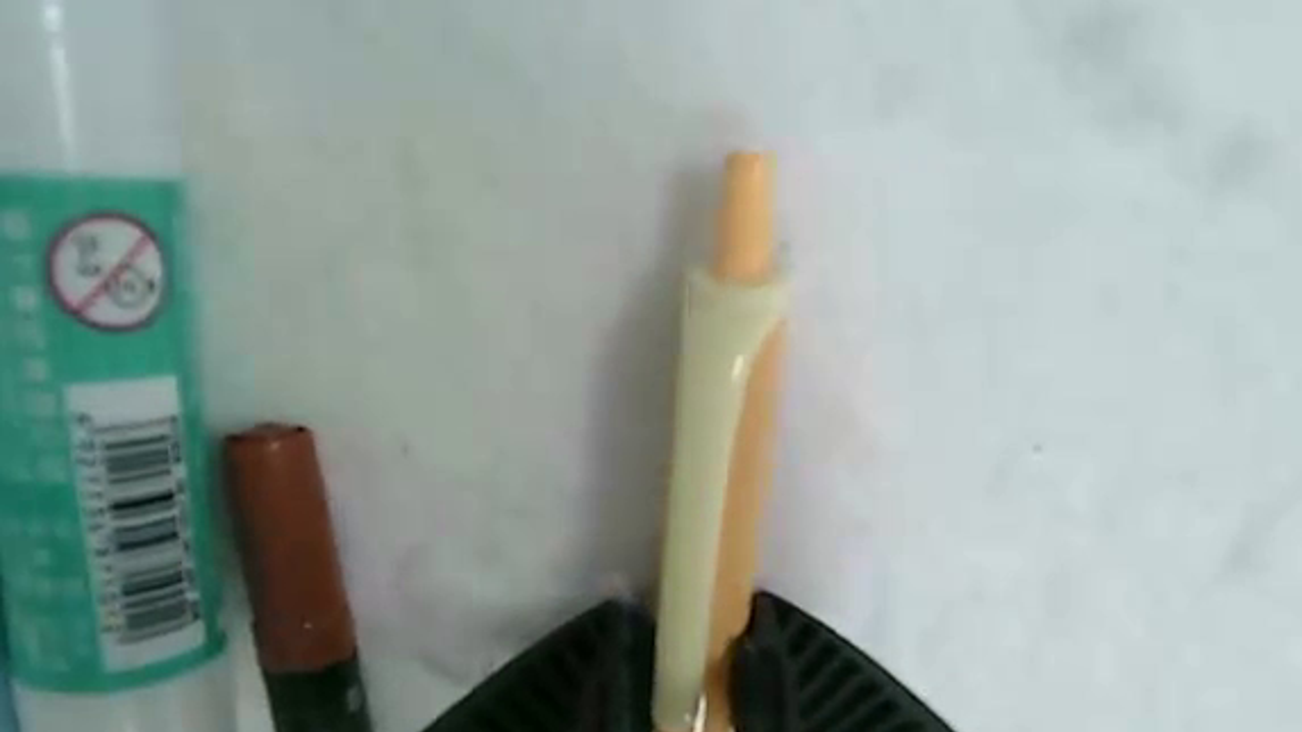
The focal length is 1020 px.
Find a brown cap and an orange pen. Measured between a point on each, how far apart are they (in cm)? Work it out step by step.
Brown cap: at (294, 601), depth: about 11.9 cm
Orange pen: at (707, 412), depth: about 12.0 cm
Difference in the image plane: about 5.3 cm
Depth difference = 12.0 - 11.9 = 0.1 cm
Total distance = sqrt(difference in the image plane^2 + depth difference^2) = sqrt(5.3^2 + 0.1^2) = 5.3 cm
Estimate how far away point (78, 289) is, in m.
0.091
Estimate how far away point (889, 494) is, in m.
0.131
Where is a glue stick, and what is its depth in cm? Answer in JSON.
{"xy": [105, 412], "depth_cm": 9.5}
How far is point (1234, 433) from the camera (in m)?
0.133
